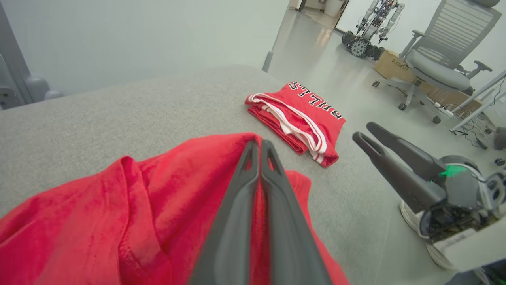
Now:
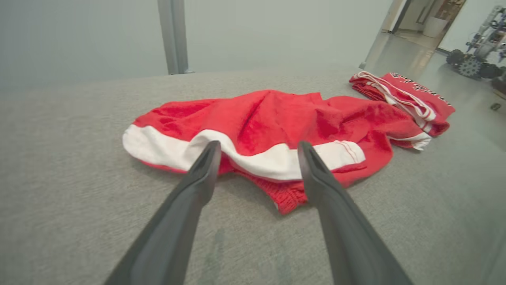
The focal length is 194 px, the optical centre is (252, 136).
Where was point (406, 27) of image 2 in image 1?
[311, 5]
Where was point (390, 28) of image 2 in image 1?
[297, 6]
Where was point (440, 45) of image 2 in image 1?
[337, 25]
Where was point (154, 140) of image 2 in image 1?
out of view
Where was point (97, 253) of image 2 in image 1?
out of view
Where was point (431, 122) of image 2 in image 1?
[323, 154]
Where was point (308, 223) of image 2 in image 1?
out of view
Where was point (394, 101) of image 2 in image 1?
[289, 130]
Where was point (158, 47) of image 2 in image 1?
out of view
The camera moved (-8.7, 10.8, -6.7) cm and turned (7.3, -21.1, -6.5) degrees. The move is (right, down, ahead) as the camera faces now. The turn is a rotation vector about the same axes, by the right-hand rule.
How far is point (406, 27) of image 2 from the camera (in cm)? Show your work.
Match in image 1: (311, 5)
Lens distortion: too large to triangulate
Estimated depth ≈ 417.5 cm
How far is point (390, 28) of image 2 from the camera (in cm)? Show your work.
Match in image 1: (297, 6)
Lens distortion: small
Without the rotation = (297, 6) rotated by (-7.3, 21.1, 6.5) degrees = (392, 30)
Parallax in x = 392 − 390 = 2 px, too small to triangulate
Estimated depth ≈ 413.5 cm
